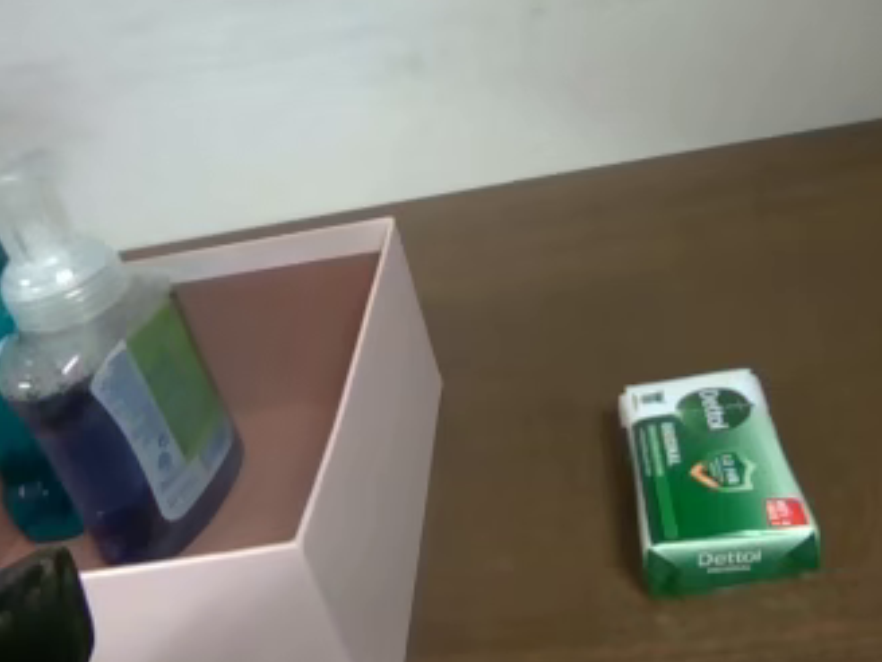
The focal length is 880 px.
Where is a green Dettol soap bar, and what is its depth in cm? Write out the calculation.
Location: (724, 515)
Opposite edges: (637, 493), (788, 469)
Size in pixels = √((788 − 637)² + (493 − 469)²) = 153 px
Physical size ≈ 5.3 cm
Distance = focal length × physical size ÷ size in pixels = 880 × 5.3 ÷ 153 = 30.5 cm
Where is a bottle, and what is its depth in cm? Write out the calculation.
Location: (103, 375)
Opposite edges: (5, 397), (181, 316)
Size in pixels = √((181 − 5)² + (397 − 316)²) = 194 px
Physical size ≈ 7.1 cm
Distance = focal length × physical size ÷ size in pixels = 880 × 7.1 ÷ 194 = 32.2 cm
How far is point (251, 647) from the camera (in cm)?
23.5
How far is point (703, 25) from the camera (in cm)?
58.3
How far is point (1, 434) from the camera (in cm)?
34.9
